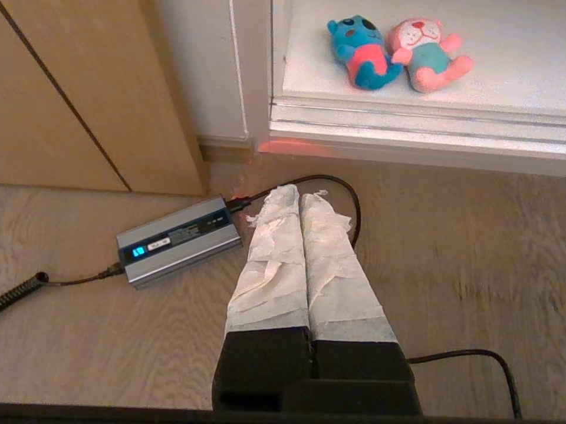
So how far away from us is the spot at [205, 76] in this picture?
That's 65.2 cm.
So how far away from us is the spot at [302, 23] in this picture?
That's 91.7 cm.
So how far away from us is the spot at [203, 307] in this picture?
That's 71.0 cm.
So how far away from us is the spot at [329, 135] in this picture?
That's 81.1 cm.
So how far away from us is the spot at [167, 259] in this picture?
That's 69.6 cm.
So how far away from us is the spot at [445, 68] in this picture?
That's 78.9 cm.
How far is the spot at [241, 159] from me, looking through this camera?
Its depth is about 84.6 cm.
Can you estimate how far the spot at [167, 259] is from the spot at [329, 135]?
Just about 41.2 cm.
